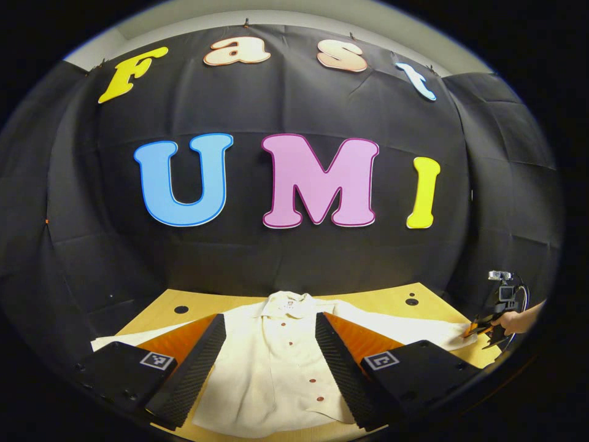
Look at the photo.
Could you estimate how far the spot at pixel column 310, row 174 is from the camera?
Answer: 53 cm
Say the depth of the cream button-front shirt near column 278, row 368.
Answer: 32 cm
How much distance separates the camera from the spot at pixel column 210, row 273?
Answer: 61 cm
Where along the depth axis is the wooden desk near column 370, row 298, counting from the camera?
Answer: 62 cm
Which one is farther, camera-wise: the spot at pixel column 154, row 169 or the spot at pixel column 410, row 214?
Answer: The spot at pixel column 410, row 214
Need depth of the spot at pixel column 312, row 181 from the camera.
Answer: 54 cm
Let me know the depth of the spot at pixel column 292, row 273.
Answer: 63 cm
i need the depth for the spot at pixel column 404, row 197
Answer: 58 cm
